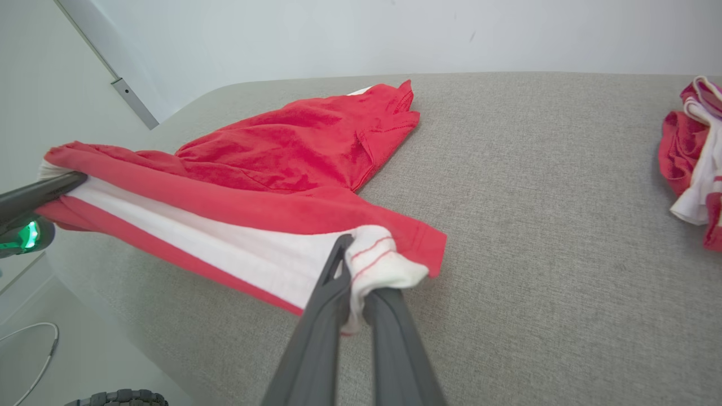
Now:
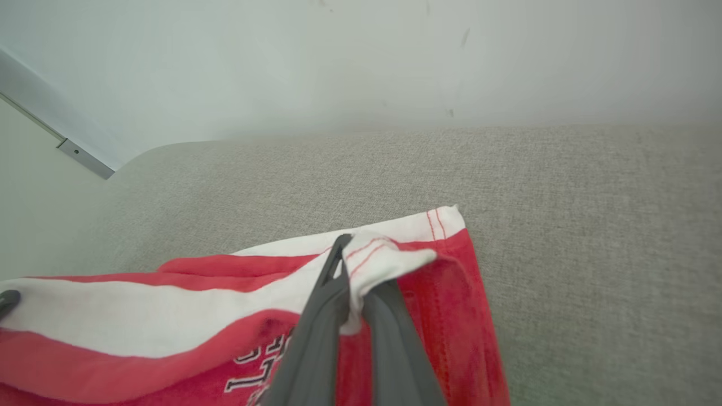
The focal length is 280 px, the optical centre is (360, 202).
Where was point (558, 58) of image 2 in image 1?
[509, 38]
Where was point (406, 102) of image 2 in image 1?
[421, 65]
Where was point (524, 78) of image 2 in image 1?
[491, 50]
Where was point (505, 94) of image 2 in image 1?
[481, 60]
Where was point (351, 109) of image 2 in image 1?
[383, 68]
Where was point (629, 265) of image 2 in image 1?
[530, 80]
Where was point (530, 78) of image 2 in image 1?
[495, 50]
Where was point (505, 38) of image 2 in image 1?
[483, 25]
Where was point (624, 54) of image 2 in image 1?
[541, 37]
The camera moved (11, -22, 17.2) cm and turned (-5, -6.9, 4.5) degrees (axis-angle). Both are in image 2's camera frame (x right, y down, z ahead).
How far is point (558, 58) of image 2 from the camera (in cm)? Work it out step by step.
In image 1: (509, 38)
Lens distortion: small
Without the rotation = (509, 38) rotated by (5, 6.9, -4.5) degrees = (550, -26)
Shift in y = -26 - 58 = -84 px
Pixels from centre = -26 - 202 = -228 px
Depth = (focal length * move down - pixels from centre * move ahead) / shift = (280 * (-22) - (-228) * 17.2) / (-84) = (-6160 - (-3921.6)) / (-84) = -2238.4 / (-84) = 26.6 cm
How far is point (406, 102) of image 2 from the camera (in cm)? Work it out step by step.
In image 1: (421, 65)
Lens distortion: small
Without the rotation = (421, 65) rotated by (5, 6.9, -4.5) degrees = (448, 22)
Shift in y = 22 - 102 = -80 px
Pixels from centre = 22 - 202 = -180 px
Depth = (focal length * move down - pixels from centre * move ahead) / shift = (280 * (-22) - (-180) * 17.2) / (-80) = (-6160 - (-3096)) / (-80) = -3064 / (-80) = 38.3 cm
